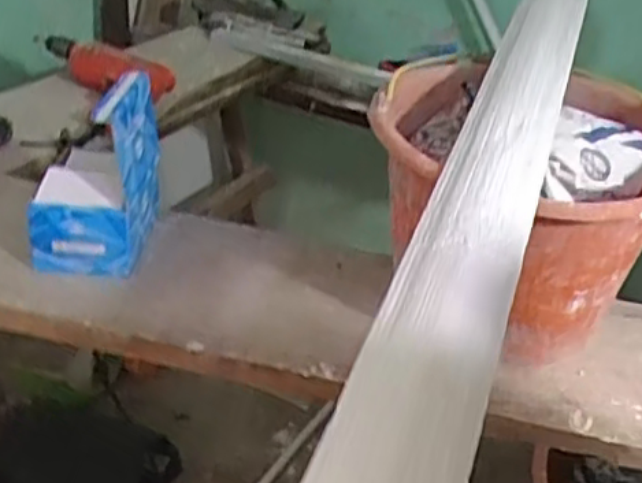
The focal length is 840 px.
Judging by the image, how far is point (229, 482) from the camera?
185.4cm

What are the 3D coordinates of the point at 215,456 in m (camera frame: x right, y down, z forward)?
(-0.228, 0.465, 1.826)

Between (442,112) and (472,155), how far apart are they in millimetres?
201

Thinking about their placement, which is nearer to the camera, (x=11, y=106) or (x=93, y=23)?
(x=11, y=106)

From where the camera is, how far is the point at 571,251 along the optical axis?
62.9cm

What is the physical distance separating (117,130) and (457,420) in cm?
48.1

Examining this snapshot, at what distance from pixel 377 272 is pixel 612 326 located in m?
0.235

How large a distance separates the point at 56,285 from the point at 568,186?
0.460 m

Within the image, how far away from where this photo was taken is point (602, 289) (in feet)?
2.220

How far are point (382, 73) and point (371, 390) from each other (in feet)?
3.495

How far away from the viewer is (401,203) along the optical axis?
2.354 ft

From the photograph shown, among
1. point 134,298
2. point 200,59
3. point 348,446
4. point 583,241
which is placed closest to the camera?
point 348,446

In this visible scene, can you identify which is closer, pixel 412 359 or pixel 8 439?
pixel 412 359

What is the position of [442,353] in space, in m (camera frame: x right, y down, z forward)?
(0.064, 0.059, 0.439)

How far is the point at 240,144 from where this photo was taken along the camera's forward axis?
2111 millimetres

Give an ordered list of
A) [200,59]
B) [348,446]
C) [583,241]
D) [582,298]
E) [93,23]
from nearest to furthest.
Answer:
[348,446] < [583,241] < [582,298] < [200,59] < [93,23]

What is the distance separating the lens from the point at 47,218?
78.2cm

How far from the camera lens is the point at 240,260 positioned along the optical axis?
84.8 cm

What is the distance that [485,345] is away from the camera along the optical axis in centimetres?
45.4

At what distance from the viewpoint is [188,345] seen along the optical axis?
73.8 cm

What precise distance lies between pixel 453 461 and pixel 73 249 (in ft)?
1.672

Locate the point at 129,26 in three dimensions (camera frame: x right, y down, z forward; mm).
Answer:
(-407, -457, 1815)

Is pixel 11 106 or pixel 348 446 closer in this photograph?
pixel 348 446
